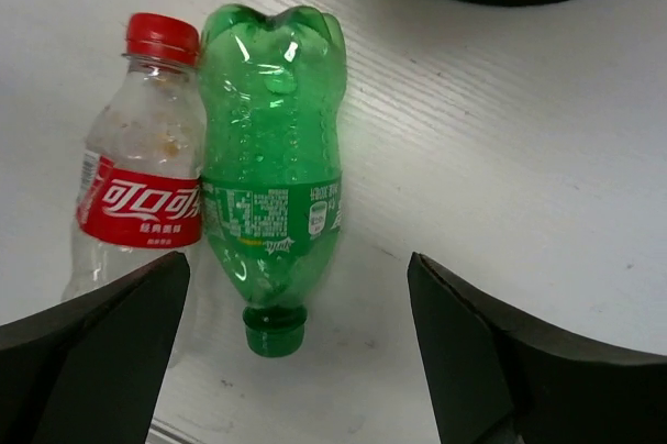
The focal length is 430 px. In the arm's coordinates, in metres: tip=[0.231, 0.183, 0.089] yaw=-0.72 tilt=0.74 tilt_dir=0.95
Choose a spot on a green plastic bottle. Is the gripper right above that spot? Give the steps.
Green plastic bottle: at (270, 166)
Where the gripper would land: (306, 245)
Offset right in the picture ≈ -0.014 m
Offset up in the picture ≈ 0.033 m
Picture right, in the arm's axes = (cos(yaw), sin(yaw)) = (cos(-0.72), sin(-0.72)) = (0.752, -0.659)
Picture up, in the arm's axes = (-sin(yaw), cos(yaw)) = (0.659, 0.752)
Move = offset right × picture right + offset up × picture up = -0.014 × (0.752, -0.659) + 0.033 × (0.659, 0.752) = (0.011, 0.034) m
Goal = tip + move = (0.231, 0.183) + (0.011, 0.034) = (0.242, 0.217) m
Distance to move = √(0.011² + 0.034²) = 0.036 m
Lined up (within 0.02 m)? 0.036 ≥ 0.02, so no
